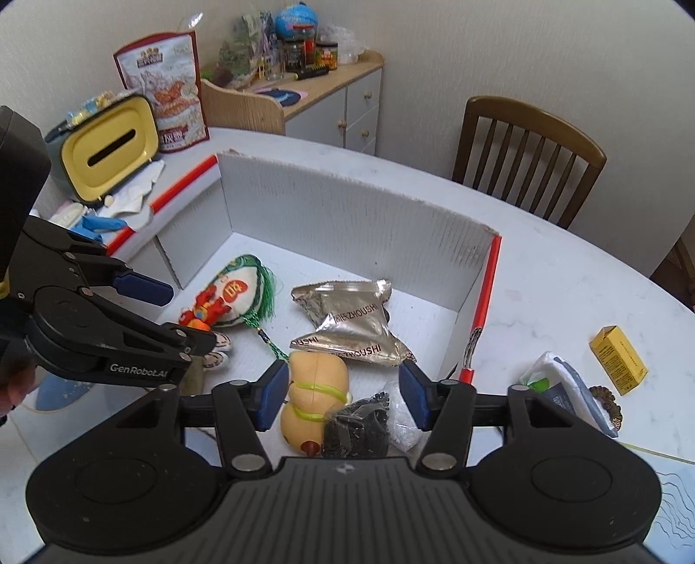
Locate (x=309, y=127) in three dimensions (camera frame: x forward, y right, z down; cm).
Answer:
(63.2, -7.5, -34.6)

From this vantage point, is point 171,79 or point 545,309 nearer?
point 545,309

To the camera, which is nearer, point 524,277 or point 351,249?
point 351,249

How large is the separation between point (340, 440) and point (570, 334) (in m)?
0.278

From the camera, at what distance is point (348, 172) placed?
1.494 ft

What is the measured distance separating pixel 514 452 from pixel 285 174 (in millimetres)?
278

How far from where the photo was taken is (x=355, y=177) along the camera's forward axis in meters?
0.448

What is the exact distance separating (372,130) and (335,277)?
0.866 m

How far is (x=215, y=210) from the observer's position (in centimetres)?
32.3

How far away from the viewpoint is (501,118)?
754 millimetres

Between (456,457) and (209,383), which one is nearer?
(456,457)

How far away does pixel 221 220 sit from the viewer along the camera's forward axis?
339mm

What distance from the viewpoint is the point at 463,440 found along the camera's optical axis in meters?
0.063

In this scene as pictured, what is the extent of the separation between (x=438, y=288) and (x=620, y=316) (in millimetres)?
277

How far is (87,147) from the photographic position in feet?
1.096

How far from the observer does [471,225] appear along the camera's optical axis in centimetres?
23.2

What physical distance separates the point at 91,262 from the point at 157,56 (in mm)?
451

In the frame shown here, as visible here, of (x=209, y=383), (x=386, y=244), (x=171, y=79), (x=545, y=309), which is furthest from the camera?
(x=171, y=79)

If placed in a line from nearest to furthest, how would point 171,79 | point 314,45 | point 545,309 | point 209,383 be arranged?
point 209,383 → point 545,309 → point 171,79 → point 314,45

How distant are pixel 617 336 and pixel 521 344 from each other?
12.3 centimetres

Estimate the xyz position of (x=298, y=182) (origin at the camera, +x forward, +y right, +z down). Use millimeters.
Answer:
(280, -42, -96)

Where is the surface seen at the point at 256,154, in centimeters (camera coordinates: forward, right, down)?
(48.9, -14.6, -22.3)

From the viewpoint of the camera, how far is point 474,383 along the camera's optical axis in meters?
0.265
